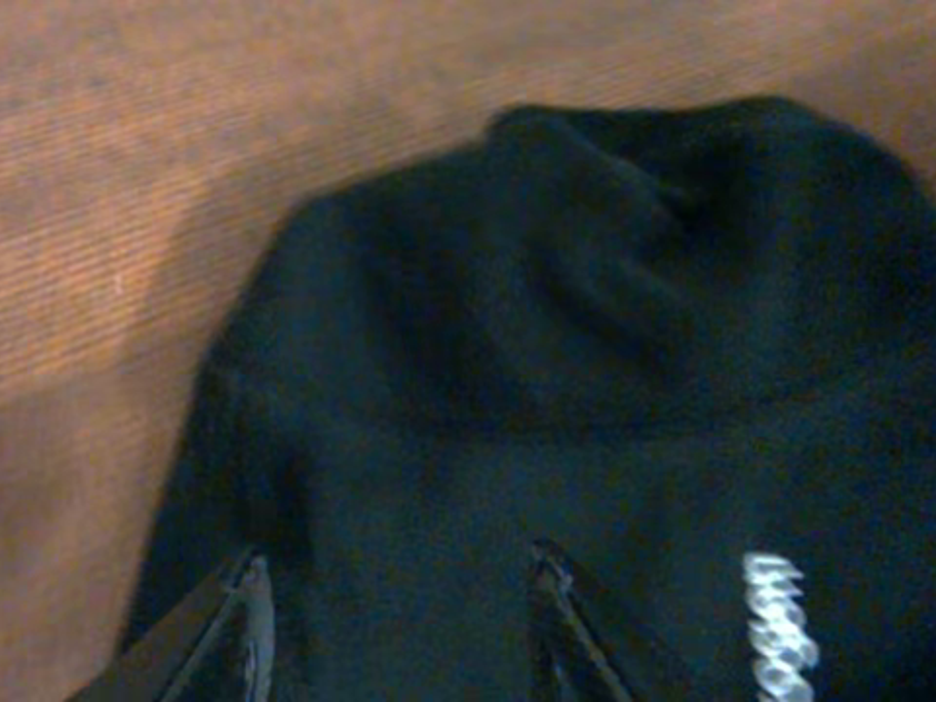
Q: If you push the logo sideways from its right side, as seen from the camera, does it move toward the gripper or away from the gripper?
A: Toward the gripper
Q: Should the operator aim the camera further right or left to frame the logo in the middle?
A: Right
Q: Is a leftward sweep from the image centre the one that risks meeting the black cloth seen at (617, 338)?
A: No
